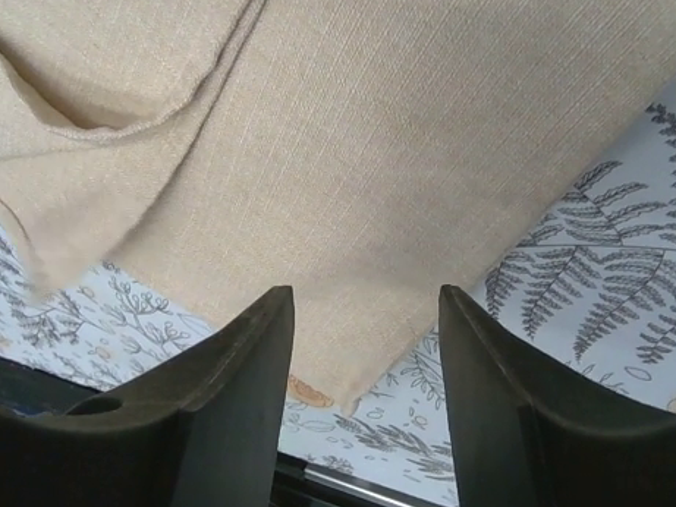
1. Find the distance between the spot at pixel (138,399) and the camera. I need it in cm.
That's 7.9 centimetres.
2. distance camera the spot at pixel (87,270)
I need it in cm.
The camera is 29.4 centimetres from the spot at pixel (87,270).
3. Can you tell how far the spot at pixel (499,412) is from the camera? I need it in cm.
Depth: 7.9 centimetres.
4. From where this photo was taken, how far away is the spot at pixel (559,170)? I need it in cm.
About 15.9 centimetres.
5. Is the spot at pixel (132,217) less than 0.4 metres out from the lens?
yes
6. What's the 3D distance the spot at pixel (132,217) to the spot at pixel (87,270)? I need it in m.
Just about 0.062 metres.
